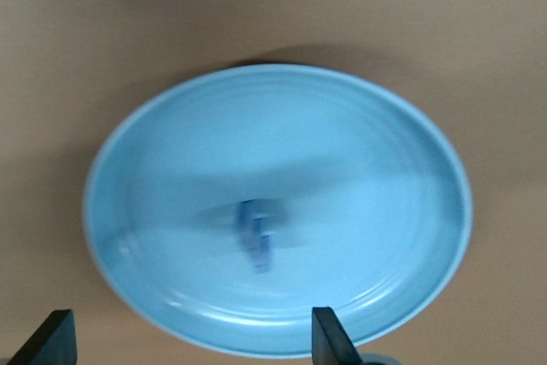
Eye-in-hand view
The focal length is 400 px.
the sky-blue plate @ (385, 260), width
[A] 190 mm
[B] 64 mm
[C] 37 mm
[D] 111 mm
[A] 190 mm
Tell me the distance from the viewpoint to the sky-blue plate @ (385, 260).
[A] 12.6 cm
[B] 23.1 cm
[B] 23.1 cm
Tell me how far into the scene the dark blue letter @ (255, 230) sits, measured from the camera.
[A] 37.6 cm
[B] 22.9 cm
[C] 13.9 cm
[B] 22.9 cm
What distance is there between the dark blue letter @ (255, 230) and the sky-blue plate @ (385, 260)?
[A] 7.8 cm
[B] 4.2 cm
[A] 7.8 cm
